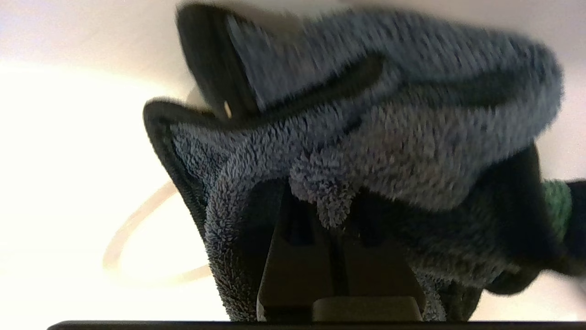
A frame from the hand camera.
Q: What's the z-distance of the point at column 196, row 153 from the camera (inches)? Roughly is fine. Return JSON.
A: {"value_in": 5}
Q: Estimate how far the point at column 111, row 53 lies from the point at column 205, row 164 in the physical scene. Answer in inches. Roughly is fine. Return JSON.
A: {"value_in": 2}
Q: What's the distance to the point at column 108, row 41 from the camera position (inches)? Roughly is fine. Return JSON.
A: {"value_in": 4}
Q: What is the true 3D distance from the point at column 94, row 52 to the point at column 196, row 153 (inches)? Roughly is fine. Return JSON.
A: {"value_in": 2}
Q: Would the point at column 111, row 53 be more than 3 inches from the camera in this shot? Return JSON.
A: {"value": true}
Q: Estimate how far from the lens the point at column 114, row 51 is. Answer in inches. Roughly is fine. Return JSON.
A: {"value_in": 4}
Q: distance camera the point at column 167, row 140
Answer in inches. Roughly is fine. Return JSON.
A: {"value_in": 5}
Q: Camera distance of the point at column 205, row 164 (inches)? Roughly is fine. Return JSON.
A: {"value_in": 5}
